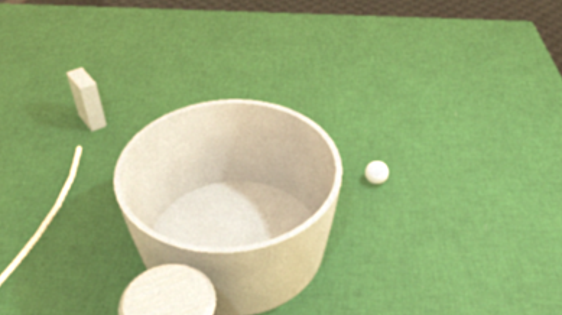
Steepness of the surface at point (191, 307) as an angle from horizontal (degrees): 0°
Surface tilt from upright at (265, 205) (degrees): 90°
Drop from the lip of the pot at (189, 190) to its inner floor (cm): 10.8 cm
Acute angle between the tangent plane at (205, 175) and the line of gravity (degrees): 7°
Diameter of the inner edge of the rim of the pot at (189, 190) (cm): 20.7 cm
